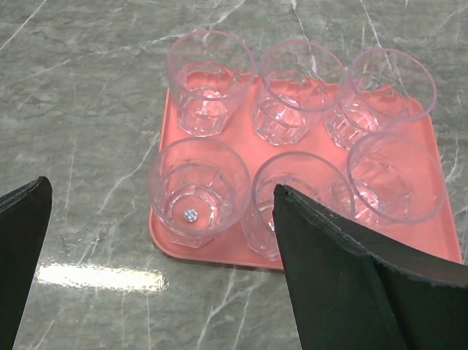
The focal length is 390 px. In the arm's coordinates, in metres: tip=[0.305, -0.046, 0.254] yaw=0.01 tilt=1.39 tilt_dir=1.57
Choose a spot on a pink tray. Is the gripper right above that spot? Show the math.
Pink tray: pixel (434, 237)
Going straight down, the gripper lands at: (152, 289)
Offset right in the picture ≈ 0.285 m
Offset up in the picture ≈ 0.054 m
Picture right, in the arm's axes = (cos(yaw), sin(yaw)) = (cos(0.01), sin(0.01)) = (1.000, 0.010)
Picture up, in the arm's axes = (-sin(yaw), cos(yaw)) = (-0.010, 1.000)
Move = offset right × picture right + offset up × picture up = 0.285 × (1.000, 0.010) + 0.054 × (-0.010, 1.000) = (0.284, 0.057) m
Target = tip + move = (0.305, -0.046) + (0.284, 0.057) = (0.589, 0.011) m
Distance to move = √(0.284² + 0.057²) = 0.290 m
Lined up (within 0.02 m)? 0.290 ≥ 0.02, so no
